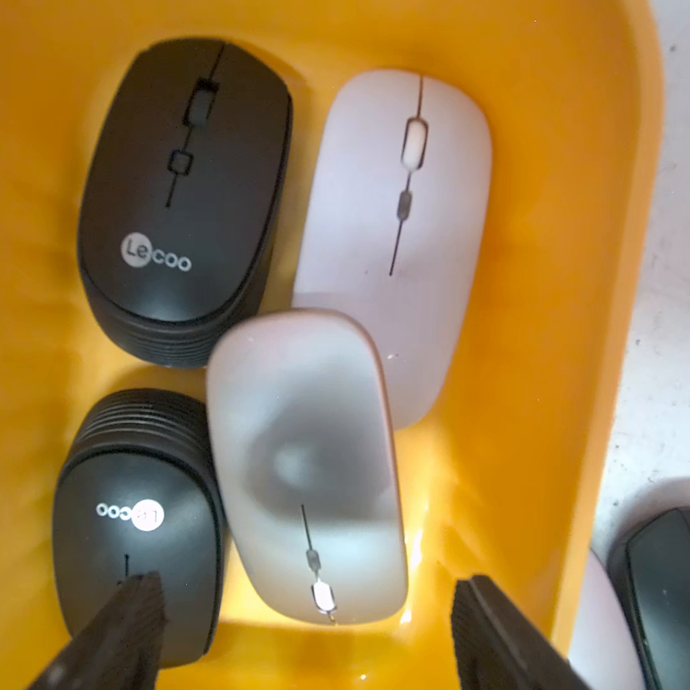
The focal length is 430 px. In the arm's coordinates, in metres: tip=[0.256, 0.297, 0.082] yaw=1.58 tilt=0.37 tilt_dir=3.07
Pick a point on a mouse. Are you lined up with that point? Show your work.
Mouse: at (307, 472)
Where the gripper would land: (318, 519)
Offset right in the image ≈ -0.004 m
Offset up in the image ≈ 0.015 m
Image right, in the arm's axes = (cos(yaw), sin(yaw)) = (cos(1.58), sin(1.58)) = (-0.009, 1.000)
Image up, in the arm's axes = (-sin(yaw), cos(yaw)) = (-1.000, -0.009)
Move = offset right × image right + offset up × image up = -0.004 × (-0.009, 1.000) + 0.015 × (-1.000, -0.009) = (-0.015, -0.004) m
Target = tip + move = (0.256, 0.297) + (-0.015, -0.004) = (0.241, 0.293) m
Distance to move = √((-0.015)² + (-0.004)²) = 0.016 m
Lined up (within 0.02 m)? 0.016 < 0.02, so yes
